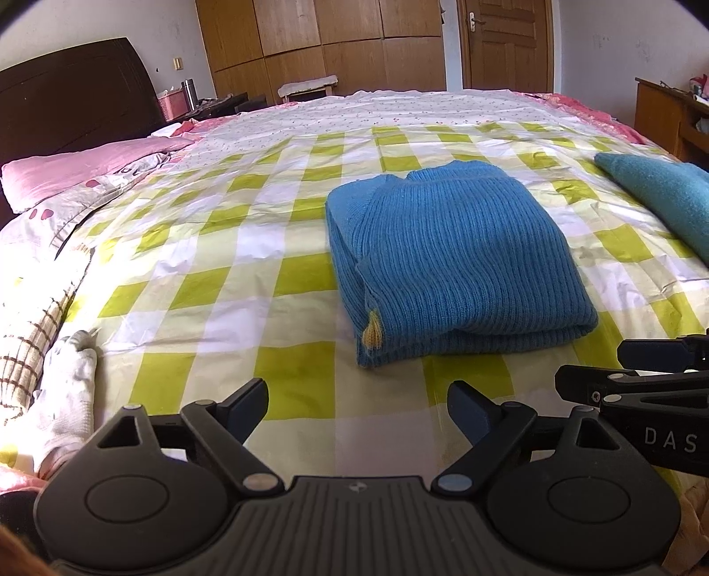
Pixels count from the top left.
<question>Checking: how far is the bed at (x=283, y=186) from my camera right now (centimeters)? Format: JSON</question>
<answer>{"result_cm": 42.0}</answer>
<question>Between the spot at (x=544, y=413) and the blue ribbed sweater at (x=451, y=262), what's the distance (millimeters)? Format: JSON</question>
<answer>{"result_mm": 110}</answer>
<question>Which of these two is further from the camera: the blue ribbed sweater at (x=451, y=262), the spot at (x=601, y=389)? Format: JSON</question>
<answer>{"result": "blue ribbed sweater at (x=451, y=262)"}</answer>
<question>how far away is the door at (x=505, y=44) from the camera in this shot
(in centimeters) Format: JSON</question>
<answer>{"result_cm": 196.0}</answer>
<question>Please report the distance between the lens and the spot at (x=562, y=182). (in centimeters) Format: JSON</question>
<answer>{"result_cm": 35.2}</answer>
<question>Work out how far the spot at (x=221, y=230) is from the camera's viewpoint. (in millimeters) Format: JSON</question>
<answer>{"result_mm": 354}</answer>
